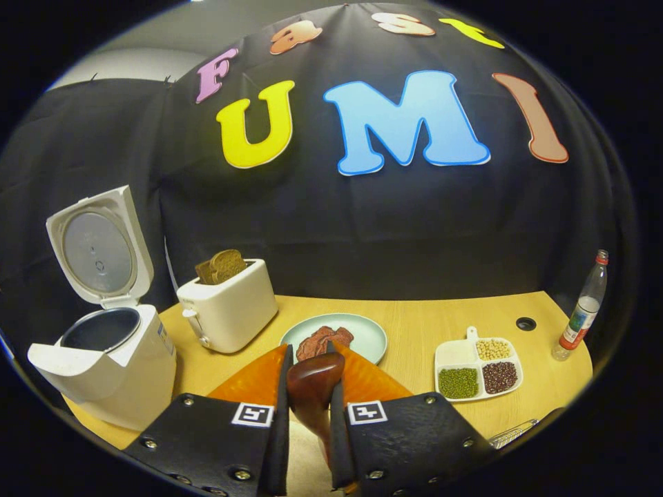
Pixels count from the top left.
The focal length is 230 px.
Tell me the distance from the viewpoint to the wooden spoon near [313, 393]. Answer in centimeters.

Around 8.3 centimeters

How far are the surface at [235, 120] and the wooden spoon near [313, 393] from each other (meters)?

Around 0.779 meters

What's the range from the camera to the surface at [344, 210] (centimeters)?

Around 53.2 centimeters

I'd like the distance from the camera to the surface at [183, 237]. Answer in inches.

Around 31.3 inches

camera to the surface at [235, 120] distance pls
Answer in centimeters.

Around 55.2 centimeters

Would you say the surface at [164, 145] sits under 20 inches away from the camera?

Nope

